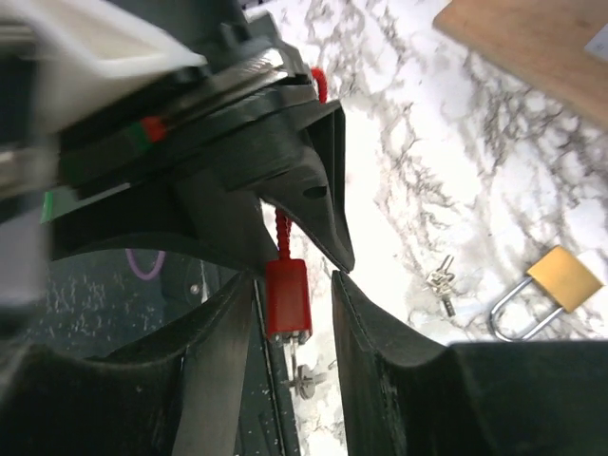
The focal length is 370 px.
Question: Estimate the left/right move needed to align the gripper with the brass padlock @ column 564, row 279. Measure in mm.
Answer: I'd say 272 mm to the right.

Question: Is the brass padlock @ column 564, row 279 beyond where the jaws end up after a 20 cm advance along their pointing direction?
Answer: No

